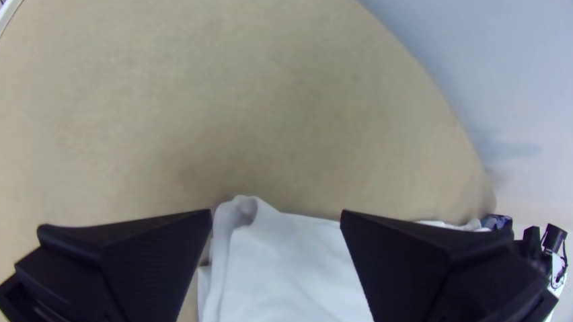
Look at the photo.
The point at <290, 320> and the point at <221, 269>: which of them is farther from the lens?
Between the point at <290, 320> and the point at <221, 269>, the greater distance from the camera belongs to the point at <290, 320>.

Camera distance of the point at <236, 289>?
The estimated depth of the point at <236, 289> from the camera is 16.1 centimetres.

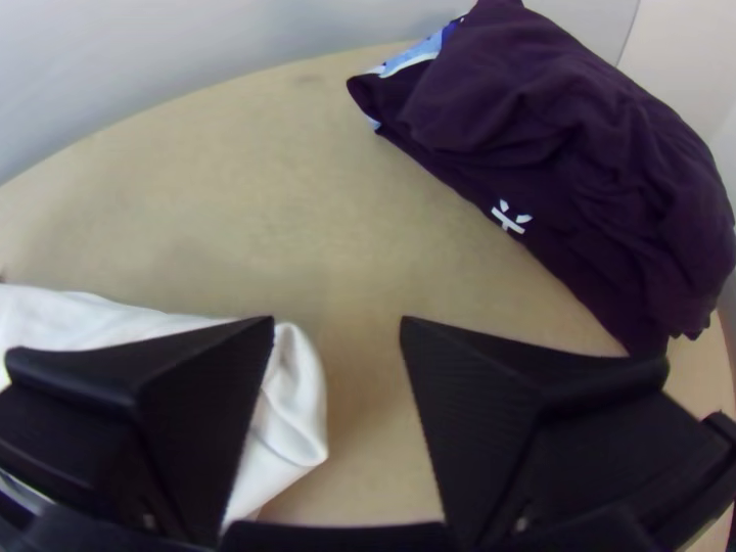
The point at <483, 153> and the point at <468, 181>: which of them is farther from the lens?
Between the point at <483, 153> and the point at <468, 181>, the greater distance from the camera belongs to the point at <468, 181>.

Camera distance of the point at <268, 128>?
The estimated depth of the point at <268, 128> from the camera is 29.0 centimetres.

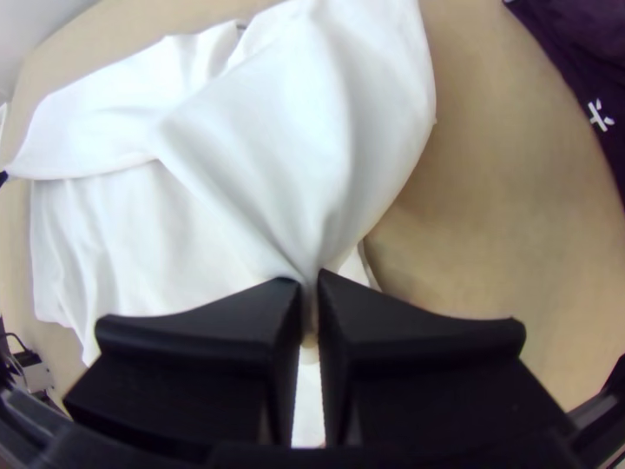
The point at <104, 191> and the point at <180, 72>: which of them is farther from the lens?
Between the point at <104, 191> and the point at <180, 72>, the greater distance from the camera belongs to the point at <104, 191>.

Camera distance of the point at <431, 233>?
The estimated depth of the point at <431, 233> from the camera is 19.9 centimetres.

